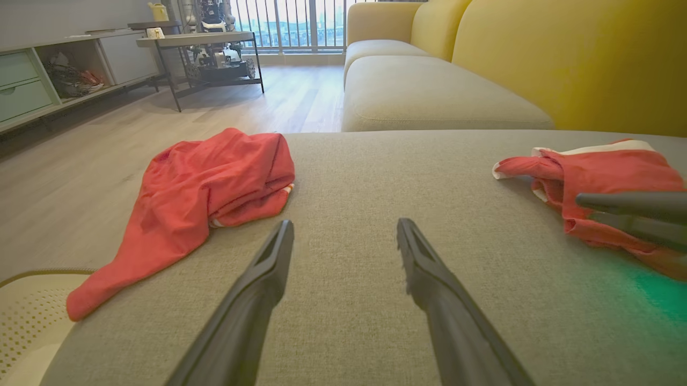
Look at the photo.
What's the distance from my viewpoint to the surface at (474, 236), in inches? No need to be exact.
approx. 10 in
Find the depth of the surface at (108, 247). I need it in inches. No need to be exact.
approx. 31 in
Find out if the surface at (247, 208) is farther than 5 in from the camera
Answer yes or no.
yes
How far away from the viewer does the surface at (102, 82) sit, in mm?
approx. 1776 mm
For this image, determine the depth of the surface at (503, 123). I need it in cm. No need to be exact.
approx. 68 cm
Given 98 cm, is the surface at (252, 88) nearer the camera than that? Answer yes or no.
no
